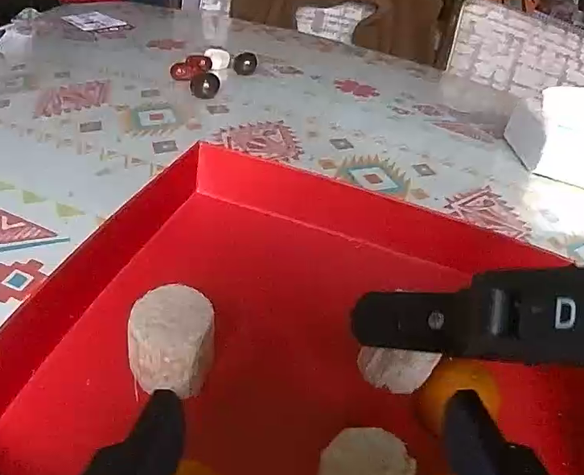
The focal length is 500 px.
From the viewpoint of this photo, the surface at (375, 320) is 15.4 cm away.
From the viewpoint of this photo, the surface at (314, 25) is 88.6 cm away.
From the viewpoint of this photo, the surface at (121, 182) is 30.3 cm away.
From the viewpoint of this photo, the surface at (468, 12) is 84.1 cm away.
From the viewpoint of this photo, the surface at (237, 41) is 63.2 cm away.
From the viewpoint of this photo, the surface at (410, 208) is 26.4 cm away.
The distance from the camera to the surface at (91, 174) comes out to 30.5 cm.
